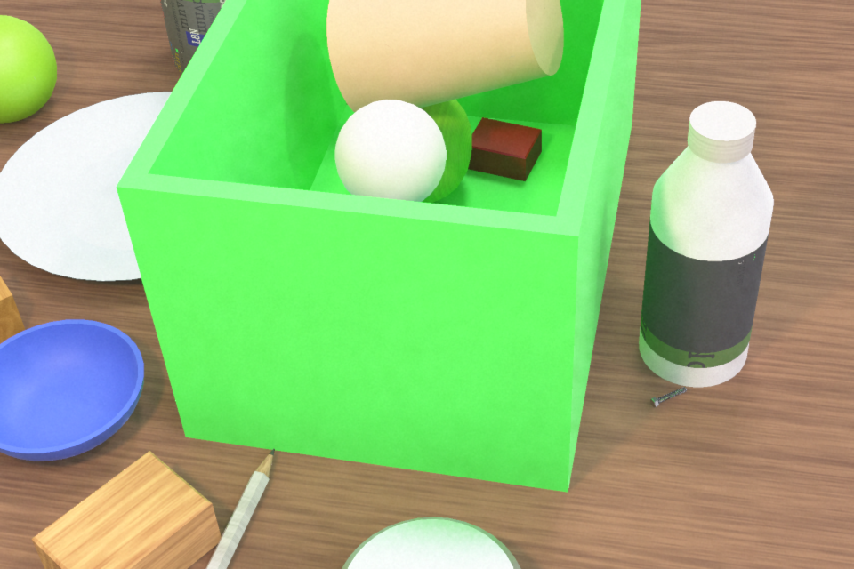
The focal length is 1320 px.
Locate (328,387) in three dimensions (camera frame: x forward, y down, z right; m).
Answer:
(0.632, 0.049, -0.047)

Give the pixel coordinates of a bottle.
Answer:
(705, 252)

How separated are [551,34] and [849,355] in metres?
0.234

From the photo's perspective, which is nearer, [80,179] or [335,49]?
[335,49]

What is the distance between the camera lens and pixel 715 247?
24.56 inches

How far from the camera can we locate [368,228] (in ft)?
1.813

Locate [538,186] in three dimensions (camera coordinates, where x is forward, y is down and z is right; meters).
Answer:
(0.812, -0.061, 0.069)

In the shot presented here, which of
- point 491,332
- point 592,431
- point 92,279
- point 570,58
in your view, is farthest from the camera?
point 570,58

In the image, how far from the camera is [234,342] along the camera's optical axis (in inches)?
24.56

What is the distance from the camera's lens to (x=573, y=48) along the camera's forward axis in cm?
81.3

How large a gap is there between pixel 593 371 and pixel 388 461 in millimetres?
124

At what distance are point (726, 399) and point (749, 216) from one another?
0.374ft

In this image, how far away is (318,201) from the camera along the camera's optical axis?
1.818 ft

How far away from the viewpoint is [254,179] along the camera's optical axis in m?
0.715

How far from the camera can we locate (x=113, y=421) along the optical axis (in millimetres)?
661

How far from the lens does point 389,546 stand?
58.9cm

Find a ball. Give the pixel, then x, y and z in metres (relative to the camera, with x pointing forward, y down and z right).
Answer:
(390,152), at (0.647, -0.065, -0.018)

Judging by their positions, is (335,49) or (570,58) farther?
(570,58)

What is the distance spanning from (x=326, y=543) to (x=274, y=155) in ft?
0.752
